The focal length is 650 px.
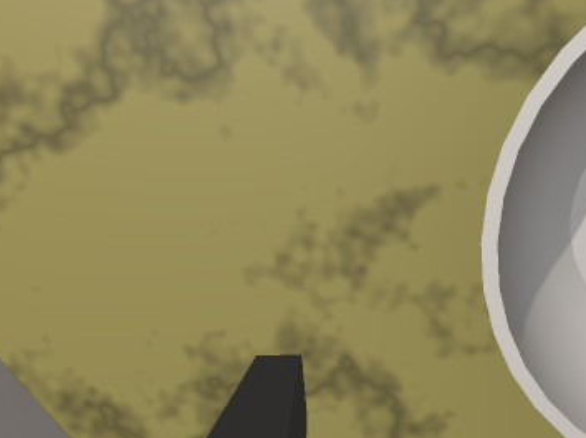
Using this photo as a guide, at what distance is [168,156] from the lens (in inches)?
6.28

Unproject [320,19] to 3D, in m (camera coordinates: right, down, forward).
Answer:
(0.007, -0.044, 0.150)

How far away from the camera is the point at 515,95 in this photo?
146 millimetres

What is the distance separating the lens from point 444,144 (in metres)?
0.150

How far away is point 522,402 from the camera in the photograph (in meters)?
0.156

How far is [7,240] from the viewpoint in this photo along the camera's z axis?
0.553ft

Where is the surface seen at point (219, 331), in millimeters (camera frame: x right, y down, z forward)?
(-18, 29, 165)

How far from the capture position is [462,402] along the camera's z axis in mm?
158

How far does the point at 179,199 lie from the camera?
161mm

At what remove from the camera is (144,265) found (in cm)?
16.5

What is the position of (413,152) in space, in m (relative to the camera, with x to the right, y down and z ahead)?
(0.028, -0.015, 0.151)

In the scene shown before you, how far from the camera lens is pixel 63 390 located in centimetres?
17.3
